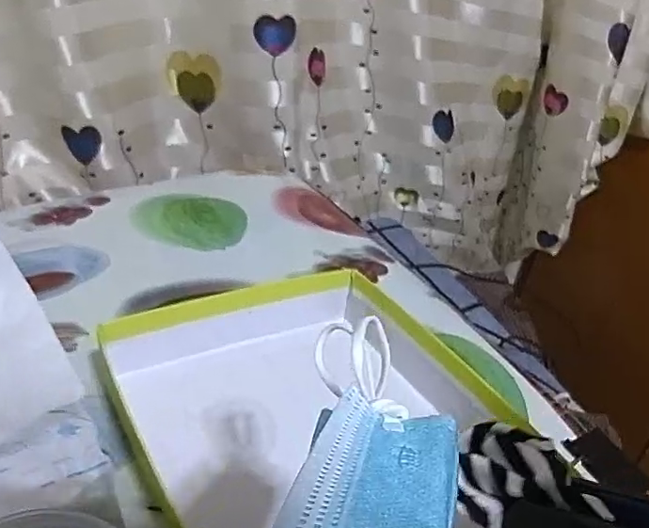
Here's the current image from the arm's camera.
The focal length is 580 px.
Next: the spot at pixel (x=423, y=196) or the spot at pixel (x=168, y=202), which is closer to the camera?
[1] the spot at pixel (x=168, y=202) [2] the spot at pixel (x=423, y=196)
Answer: 1
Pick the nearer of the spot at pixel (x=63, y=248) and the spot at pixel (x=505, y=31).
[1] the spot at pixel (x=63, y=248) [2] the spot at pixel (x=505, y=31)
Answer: 1
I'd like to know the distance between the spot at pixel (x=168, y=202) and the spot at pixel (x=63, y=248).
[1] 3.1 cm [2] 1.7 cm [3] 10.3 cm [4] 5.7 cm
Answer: 3
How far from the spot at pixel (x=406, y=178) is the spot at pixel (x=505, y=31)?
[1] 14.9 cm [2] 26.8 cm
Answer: 2
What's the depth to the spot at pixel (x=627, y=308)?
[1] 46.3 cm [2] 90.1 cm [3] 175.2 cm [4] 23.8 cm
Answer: 2
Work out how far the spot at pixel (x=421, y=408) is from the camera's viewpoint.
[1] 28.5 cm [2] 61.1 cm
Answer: 1
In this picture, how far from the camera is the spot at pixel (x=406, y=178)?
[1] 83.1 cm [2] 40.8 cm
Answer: 1
